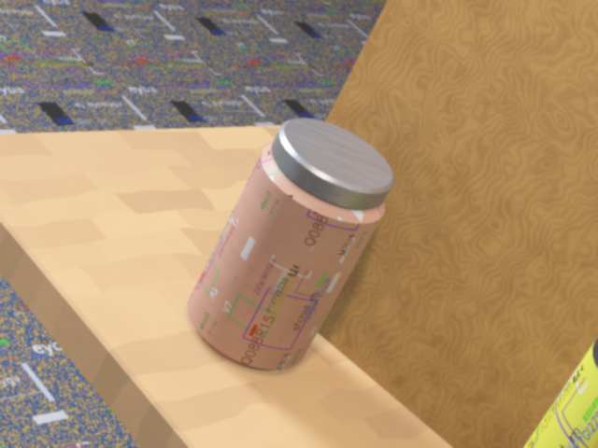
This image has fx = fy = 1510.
> Am I right that the jar at (290, 245) is wider than 5 centimetres? Answer yes or no.
Yes
> Depth estimate for the jar at (290, 245), please. (Unit: cm) Tell me briefly.
Along the camera's viewing axis, the jar at (290, 245) is 81.5 centimetres out.
> Give me the longest visible dimension of the jar at (290, 245). (Unit: cm) Tell me briefly.
At full length, the jar at (290, 245) measures close to 14.6 centimetres.
